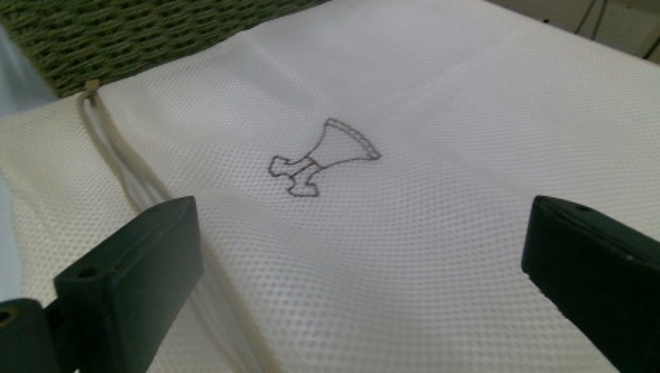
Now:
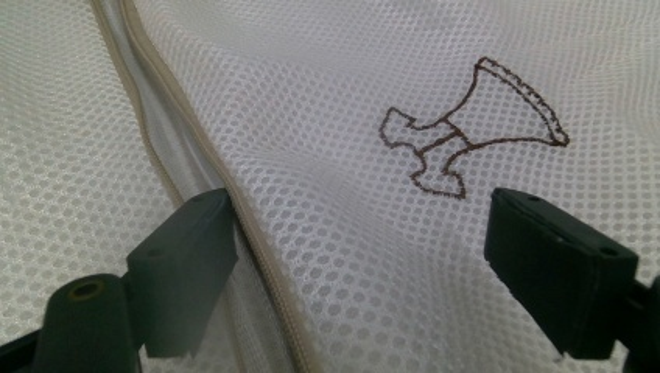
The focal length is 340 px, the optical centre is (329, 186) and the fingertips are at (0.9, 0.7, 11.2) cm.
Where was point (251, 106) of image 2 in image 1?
[188, 167]
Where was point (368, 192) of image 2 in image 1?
[262, 202]
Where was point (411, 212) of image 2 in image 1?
[287, 207]
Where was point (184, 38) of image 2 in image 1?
[147, 137]
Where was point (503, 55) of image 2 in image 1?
[339, 115]
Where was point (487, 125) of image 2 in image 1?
[331, 155]
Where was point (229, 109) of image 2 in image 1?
[176, 170]
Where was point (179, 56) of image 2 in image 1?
[144, 148]
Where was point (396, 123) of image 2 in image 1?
[277, 164]
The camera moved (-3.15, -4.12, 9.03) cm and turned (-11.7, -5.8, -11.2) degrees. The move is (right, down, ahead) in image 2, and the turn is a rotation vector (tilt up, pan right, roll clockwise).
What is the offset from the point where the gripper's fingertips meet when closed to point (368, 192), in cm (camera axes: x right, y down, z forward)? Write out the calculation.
Same point in image 1: (262, 202)
Lens distortion: small
Corrected for the turn = (262, 202) rotated by (11.7, 5.8, 11.2) degrees = (301, 123)
Disparity in y = 123 - 192 = -69 px
Pixels from centre = 123 - 186 = -63 px
Depth = (focal length * move down - pixels from centre * move ahead) / disparity = (340 * (-4.12) - (-63) * 9.03) / (-69) = (-1400.8 - (-568.89)) / (-69) = -831.91 / (-69) = 12.1 cm
Right of the camera = (x - centre x) * depth / focal length = (368 - 329) * 12.1 / 340 = 1.4 cm
Down from the camera = (y - centre y) * depth / focal length = (192 - 186) * 12.1 / 340 = 0.2 cm
From the fingertips = (right, down, depth) - fingertips = (1.4, 0.2, 12.1) - (0.9, 0.7, 11.2) = (0.5, -0.5, 0.9) cm
Between the fingers? maybe
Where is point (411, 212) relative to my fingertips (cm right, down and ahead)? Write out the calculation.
Same point in image 1: (287, 207)
Lens distortion: small
Corrected for the turn = (287, 207) rotated by (11.7, 5.8, 11.2) degrees = (325, 132)
Disparity in x = 325 - 411 = -86 px
Pixels from centre = 325 - 329 = -4 px
Depth = (focal length * move right - pixels from centre * move ahead) / disparity = (340 * (-3.15) - (-4) * 9.03) / (-86) = (-1071 - (-36.12)) / (-86) = -1034.88 / (-86) = 12.0 cm
Right of the camera = (x - centre x) * depth / focal length = (411 - 329) * 12.0 / 340 = 2.9 cm
Down from the camera = (y - centre y) * depth / focal length = (212 - 186) * 12.0 / 340 = 0.9 cm
From the fingertips = (right, down, depth) - fingertips = (2.9, 0.9, 12.0) - (0.9, 0.7, 11.2) = (2.0, 0.2, 0.8) cm
Between the fingers? maybe
